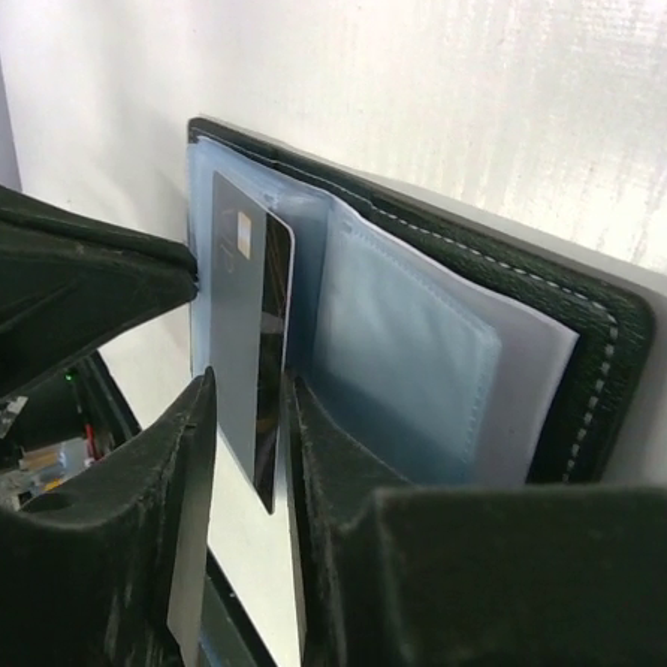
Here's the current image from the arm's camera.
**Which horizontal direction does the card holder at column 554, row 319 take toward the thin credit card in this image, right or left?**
left

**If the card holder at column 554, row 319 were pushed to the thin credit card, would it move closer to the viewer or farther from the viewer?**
farther

